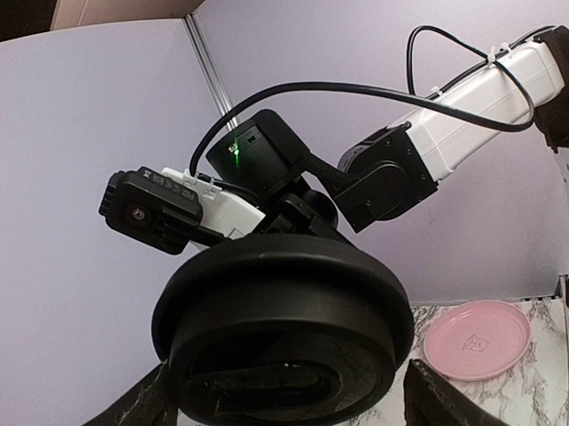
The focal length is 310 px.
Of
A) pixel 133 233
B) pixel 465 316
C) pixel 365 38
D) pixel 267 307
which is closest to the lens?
pixel 267 307

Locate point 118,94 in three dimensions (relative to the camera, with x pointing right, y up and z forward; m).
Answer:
(-0.398, 0.286, 0.637)

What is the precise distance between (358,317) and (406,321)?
0.022 m

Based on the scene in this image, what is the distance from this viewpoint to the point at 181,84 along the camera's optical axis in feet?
2.525

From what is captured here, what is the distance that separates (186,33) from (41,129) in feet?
1.700

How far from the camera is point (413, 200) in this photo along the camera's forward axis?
220 millimetres

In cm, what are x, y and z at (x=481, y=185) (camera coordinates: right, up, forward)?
(39.2, 5.7, 53.2)

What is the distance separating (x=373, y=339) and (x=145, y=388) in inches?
2.56

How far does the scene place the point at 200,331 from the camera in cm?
7.3

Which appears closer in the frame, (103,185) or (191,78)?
(103,185)

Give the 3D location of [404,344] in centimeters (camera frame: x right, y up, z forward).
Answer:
(3.8, -4.2, 8.8)

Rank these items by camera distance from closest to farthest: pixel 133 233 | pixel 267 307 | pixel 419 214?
pixel 267 307 → pixel 133 233 → pixel 419 214

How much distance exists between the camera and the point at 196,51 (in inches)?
31.75

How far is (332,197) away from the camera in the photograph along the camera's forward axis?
0.727 feet

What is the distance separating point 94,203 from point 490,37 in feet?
2.765

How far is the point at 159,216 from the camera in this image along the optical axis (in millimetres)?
155

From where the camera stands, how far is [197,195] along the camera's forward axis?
0.171 meters

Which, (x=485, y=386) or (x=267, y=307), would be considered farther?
(x=485, y=386)

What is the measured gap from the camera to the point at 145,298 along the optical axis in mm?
620

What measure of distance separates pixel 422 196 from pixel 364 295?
0.544 feet

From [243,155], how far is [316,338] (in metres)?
0.172

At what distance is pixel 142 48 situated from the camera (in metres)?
0.691

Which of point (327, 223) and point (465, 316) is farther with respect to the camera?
point (465, 316)
